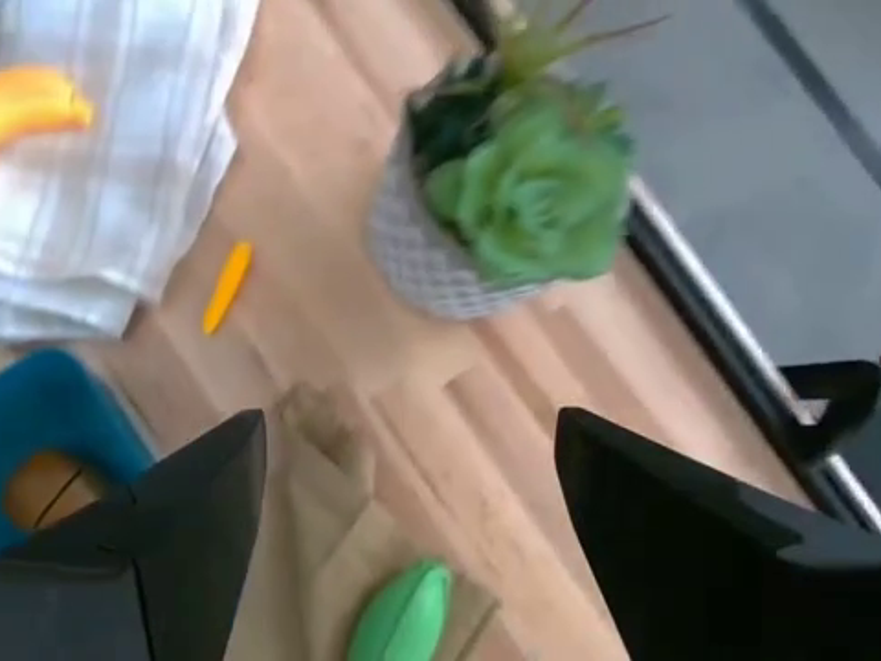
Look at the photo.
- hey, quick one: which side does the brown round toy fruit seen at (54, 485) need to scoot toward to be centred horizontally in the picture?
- Right
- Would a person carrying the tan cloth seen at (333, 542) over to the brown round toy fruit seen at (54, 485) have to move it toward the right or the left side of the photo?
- Left
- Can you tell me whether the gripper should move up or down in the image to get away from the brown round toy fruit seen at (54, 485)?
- Up
